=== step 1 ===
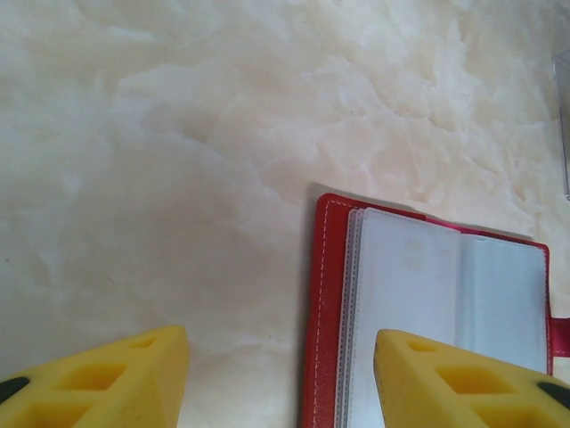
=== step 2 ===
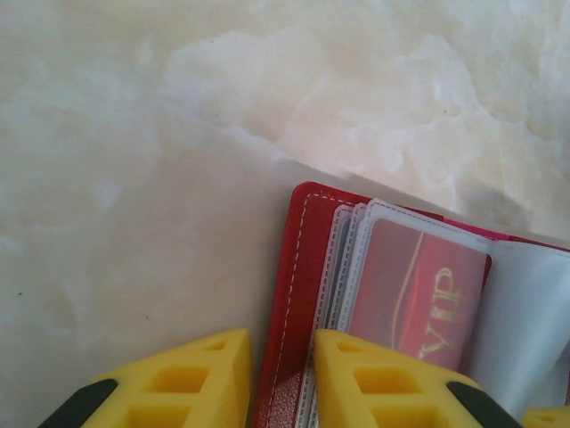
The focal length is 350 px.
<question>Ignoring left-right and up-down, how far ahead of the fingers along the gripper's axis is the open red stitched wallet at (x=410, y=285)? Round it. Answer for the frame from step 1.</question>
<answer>about 2 in</answer>
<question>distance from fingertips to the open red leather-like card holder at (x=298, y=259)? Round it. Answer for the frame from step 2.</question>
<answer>about 1 in</answer>
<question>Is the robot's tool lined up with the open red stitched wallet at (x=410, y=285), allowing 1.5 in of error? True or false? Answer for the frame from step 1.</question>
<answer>false</answer>
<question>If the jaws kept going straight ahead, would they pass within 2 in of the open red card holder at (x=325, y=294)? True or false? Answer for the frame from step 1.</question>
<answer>true</answer>
